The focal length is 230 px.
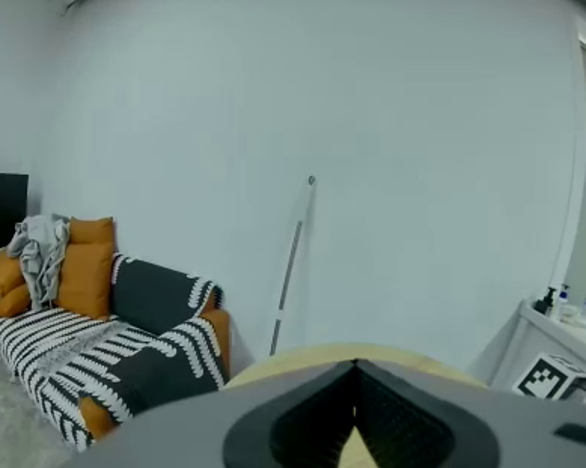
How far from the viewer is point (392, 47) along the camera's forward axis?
715 millimetres

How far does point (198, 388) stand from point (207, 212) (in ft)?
2.214

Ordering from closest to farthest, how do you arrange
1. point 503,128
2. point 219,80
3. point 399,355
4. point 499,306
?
1. point 399,355
2. point 503,128
3. point 499,306
4. point 219,80

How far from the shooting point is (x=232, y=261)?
980 mm

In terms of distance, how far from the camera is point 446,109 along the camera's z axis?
680 mm

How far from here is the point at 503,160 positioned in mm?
626

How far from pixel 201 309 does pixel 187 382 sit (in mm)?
325

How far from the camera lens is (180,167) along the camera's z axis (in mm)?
1011

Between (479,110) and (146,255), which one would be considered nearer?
(479,110)

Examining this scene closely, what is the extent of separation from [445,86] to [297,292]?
3.345 ft

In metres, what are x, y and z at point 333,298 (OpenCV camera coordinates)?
(0.155, 0.258, 0.870)

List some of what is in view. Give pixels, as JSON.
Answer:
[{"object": "table", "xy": [324, 357]}]

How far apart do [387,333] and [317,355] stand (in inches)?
19.11

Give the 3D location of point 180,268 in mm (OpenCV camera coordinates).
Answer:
(-536, 154, 1067)

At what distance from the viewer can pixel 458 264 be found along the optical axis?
0.716m

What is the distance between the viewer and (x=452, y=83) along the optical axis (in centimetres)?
66.1

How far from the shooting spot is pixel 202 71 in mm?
949
